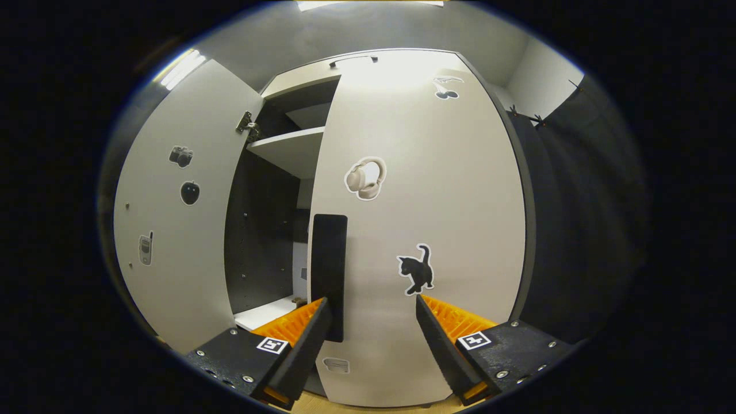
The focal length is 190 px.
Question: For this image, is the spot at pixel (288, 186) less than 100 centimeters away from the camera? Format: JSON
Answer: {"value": true}

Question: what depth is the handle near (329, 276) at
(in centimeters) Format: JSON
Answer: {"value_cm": 16.1}

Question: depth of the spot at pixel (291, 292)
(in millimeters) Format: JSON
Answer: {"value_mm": 548}

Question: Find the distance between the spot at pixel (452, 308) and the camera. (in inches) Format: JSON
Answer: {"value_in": 4.3}

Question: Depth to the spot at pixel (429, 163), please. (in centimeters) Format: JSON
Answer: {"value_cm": 19.7}

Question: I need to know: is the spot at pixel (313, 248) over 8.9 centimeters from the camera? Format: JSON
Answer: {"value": true}

